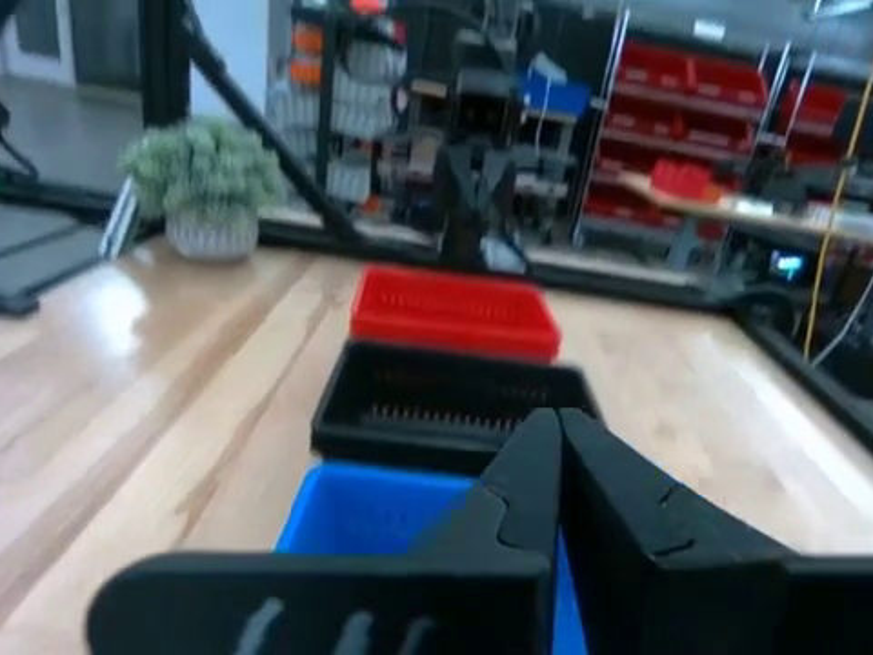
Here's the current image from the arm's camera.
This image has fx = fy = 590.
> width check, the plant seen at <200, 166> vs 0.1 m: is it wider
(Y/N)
Y
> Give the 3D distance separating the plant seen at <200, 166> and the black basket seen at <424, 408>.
0.36 m
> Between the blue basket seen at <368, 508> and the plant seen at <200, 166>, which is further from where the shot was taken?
The plant
